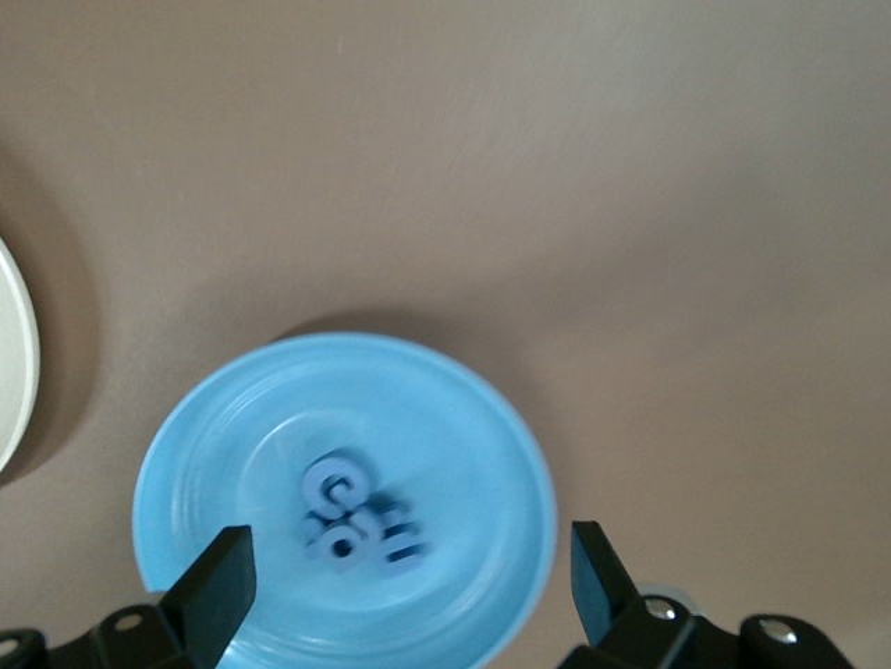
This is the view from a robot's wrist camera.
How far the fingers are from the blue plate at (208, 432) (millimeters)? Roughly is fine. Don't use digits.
one hundred thirty-three millimetres
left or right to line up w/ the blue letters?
left
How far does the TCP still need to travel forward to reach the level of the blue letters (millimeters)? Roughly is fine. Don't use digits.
ninety-three millimetres
